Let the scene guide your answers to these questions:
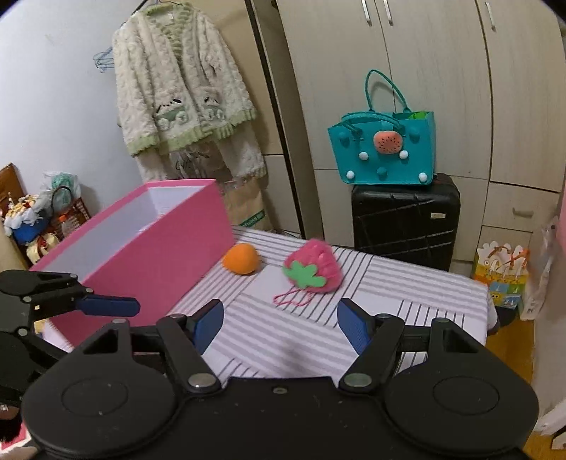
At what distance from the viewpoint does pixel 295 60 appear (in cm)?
78.7

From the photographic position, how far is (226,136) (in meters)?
1.035

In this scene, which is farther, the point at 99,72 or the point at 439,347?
the point at 99,72

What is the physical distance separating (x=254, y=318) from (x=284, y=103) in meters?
1.066

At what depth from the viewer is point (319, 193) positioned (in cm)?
109.2

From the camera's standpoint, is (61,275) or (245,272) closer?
(61,275)

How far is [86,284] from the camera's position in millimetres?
217

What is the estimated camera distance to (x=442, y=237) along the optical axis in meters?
0.704

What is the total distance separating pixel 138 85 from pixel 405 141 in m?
0.899

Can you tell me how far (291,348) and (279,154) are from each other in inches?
44.03

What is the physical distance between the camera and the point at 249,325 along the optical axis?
0.277 m

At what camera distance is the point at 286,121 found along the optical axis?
1114mm

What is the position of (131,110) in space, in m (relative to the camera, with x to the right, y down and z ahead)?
(-0.521, -0.475, 0.732)

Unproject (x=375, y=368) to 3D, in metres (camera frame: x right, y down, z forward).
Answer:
(0.025, 0.032, 0.061)

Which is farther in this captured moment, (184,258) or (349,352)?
(184,258)

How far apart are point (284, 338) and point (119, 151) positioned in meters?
1.518

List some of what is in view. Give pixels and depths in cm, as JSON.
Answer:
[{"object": "black suitcase", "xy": [405, 223], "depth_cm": 73.6}]

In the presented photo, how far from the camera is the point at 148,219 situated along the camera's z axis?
1.568 feet
